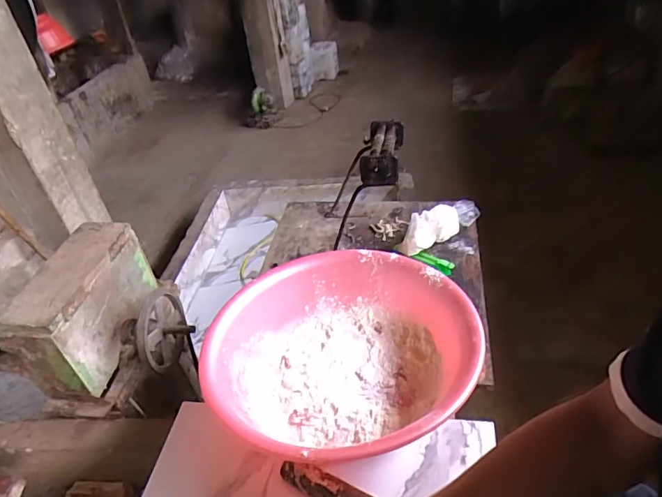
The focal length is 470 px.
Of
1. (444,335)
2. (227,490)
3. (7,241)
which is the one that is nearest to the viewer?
(227,490)

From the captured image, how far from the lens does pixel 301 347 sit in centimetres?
85.6

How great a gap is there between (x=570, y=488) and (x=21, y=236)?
1975 millimetres

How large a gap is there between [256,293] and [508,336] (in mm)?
1367

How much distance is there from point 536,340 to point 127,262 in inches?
60.62

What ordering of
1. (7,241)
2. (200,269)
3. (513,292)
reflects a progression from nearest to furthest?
(7,241) → (513,292) → (200,269)

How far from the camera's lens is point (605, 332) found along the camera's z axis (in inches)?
74.26

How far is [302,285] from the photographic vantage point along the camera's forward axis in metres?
0.887

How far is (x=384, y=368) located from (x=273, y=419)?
198mm

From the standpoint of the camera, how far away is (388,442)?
1.843 ft

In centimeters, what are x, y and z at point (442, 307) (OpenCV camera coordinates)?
(18.4, 9.7, 78.2)

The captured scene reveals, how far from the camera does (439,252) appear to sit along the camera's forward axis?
1.007 metres

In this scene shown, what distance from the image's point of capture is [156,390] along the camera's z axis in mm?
1145

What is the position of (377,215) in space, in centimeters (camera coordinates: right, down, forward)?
(11.2, -8.0, 115.2)

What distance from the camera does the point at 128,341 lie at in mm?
1123

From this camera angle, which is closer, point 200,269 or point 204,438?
point 204,438

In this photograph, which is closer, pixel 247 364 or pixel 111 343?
pixel 247 364

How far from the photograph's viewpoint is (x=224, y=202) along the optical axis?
8.647 feet

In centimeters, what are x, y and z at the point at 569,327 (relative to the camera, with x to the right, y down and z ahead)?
(96.4, 32.0, 191.7)

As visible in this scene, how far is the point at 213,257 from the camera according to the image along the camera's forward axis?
2396mm

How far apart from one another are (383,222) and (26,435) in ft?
3.050

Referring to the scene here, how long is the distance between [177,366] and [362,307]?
621 millimetres
